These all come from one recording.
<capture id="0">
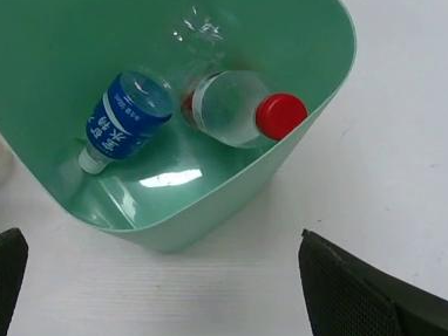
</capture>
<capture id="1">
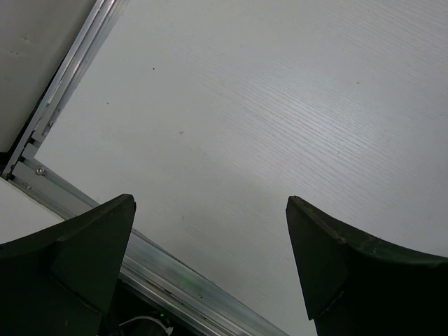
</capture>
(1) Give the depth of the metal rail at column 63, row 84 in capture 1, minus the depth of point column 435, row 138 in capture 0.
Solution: -13.8 cm
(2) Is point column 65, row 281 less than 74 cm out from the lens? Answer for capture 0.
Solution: yes
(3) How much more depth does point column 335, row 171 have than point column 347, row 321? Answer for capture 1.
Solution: 24.2 cm
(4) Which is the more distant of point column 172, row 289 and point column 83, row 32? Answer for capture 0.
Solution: point column 172, row 289
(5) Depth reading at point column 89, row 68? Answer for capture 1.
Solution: 36.2 cm
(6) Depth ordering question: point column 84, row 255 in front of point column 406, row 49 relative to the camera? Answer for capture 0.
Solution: yes
